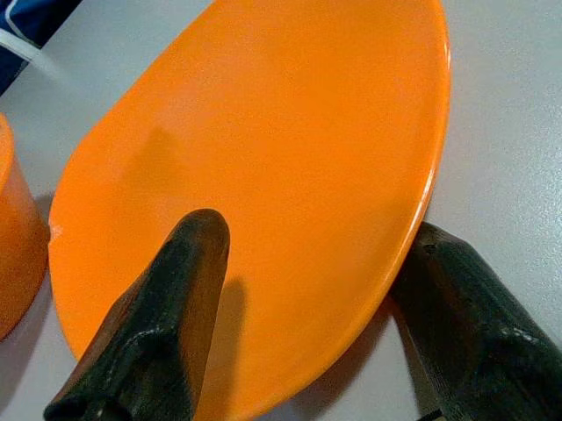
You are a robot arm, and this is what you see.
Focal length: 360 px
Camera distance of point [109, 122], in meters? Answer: 0.235 m.
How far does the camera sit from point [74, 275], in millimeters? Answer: Around 182 mm.
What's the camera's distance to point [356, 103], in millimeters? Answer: It's about 121 mm away.
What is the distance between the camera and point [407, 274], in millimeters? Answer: 81 mm from the camera.
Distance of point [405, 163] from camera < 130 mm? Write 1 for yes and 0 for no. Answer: 1
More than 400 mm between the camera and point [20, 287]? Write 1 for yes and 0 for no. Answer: 0
